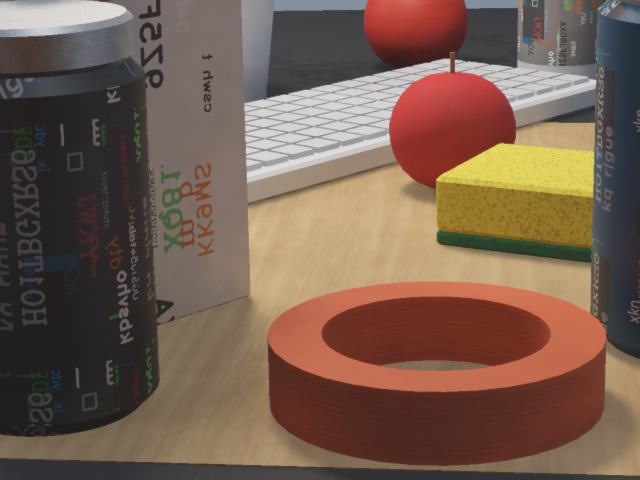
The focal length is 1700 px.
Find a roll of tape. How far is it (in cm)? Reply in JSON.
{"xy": [437, 402], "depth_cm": 51.1}
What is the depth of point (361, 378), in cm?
52.3
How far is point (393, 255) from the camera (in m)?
0.73
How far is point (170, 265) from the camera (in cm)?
64.9
